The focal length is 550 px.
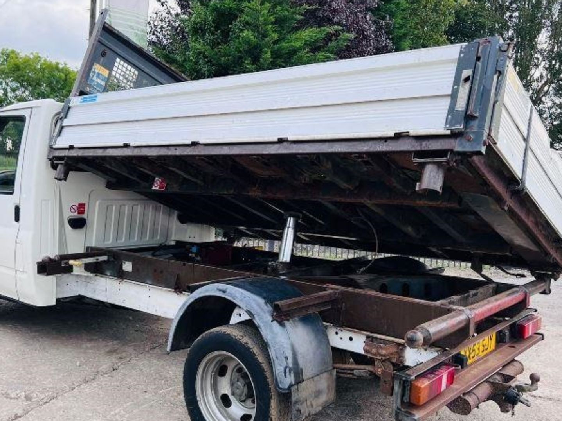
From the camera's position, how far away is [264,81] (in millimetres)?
3274

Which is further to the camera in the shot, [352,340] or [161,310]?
[161,310]

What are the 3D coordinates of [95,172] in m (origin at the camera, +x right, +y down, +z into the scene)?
(-1.73, -0.35, 5.06)

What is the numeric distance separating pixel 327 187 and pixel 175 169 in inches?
49.3

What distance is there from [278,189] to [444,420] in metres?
2.11

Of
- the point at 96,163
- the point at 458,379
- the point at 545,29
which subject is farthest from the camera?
the point at 545,29

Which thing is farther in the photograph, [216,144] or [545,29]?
[545,29]

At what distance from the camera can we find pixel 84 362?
16.2ft

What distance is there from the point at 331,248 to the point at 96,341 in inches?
114

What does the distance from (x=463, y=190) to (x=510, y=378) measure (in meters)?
1.29

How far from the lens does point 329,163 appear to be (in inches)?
130

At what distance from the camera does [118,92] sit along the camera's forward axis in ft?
13.6

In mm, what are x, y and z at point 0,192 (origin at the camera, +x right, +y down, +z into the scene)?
(-2758, -177, 5308)

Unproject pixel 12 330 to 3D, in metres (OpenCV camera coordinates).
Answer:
(-2.87, 1.28, 5.76)

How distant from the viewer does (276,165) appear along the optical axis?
3.63 metres

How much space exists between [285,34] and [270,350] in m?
9.46

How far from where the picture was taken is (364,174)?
354 cm

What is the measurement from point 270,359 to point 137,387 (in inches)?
70.3

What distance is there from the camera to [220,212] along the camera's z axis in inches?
227

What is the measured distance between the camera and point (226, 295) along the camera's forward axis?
3459 millimetres

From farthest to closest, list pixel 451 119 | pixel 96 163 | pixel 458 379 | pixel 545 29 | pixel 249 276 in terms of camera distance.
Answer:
1. pixel 545 29
2. pixel 96 163
3. pixel 249 276
4. pixel 458 379
5. pixel 451 119

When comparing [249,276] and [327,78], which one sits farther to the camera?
[249,276]

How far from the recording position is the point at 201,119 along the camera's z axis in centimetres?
360
